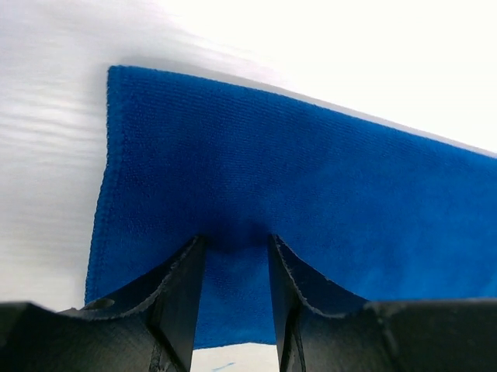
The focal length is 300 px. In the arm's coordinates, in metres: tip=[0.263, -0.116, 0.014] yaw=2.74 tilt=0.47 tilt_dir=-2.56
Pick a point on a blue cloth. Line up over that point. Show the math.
Blue cloth: pixel (387, 208)
Spot straight below the gripper: (235, 234)
Error right in the picture ~ 0.088 m
Error up in the picture ~ 0.003 m
Picture right, in the arm's axes = (cos(yaw), sin(yaw)) = (cos(2.74), sin(2.74)) = (-0.920, 0.391)
Picture up, in the arm's axes = (-sin(yaw), cos(yaw)) = (-0.391, -0.920)
Move = error right * picture right + error up * picture up = 0.088 * (-0.920, 0.391) + 0.003 * (-0.391, -0.920) = (-0.082, 0.032) m
Goal = tip + move = (0.263, -0.116) + (-0.082, 0.032) = (0.181, -0.084) m
Length of the move = sqrt((-0.082)**2 + 0.032**2) = 0.088 m
Lined up already (within 0.02 m)? 0.088 >= 0.02, so no
